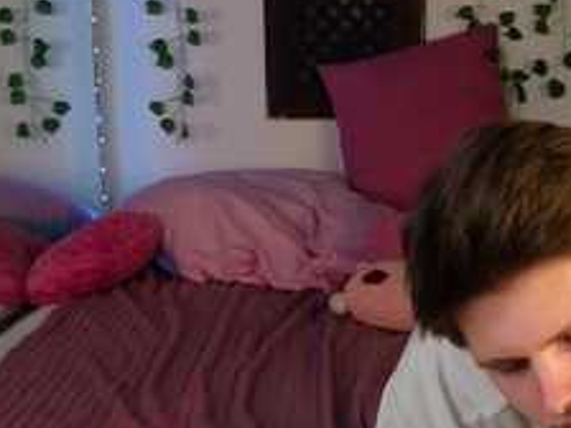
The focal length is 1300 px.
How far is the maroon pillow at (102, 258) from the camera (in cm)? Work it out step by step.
Endpoints: (26, 292), (162, 224)
True size ≈ 28.9 cm
Apparent size = √((162 - 26)² + (292 - 224)²) = 152 px
Depth = focal length × true size / apparent size = 1300 × 28.9 / 152 = 247.2 cm
